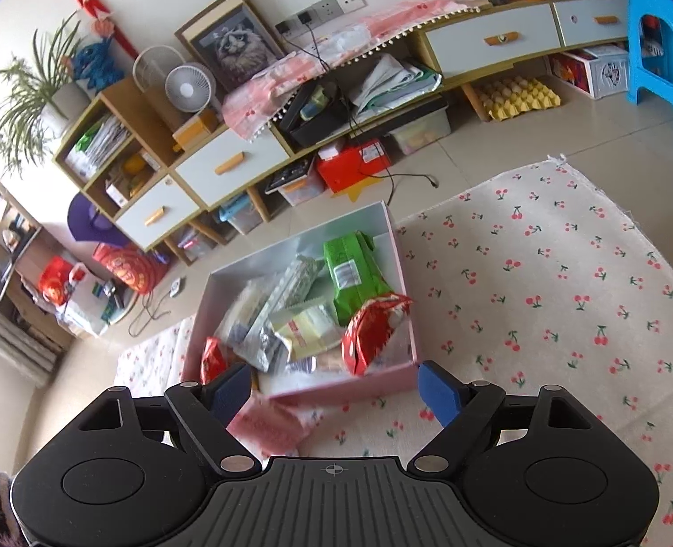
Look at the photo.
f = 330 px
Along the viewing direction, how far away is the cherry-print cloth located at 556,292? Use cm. 23.1 cm.
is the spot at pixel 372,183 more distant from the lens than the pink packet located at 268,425 Yes.
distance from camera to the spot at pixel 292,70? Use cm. 84.3 cm.
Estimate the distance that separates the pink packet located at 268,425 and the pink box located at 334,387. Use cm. 5.9 cm.
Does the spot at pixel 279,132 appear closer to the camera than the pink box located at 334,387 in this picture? No.
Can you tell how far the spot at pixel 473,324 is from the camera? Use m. 0.256 m.
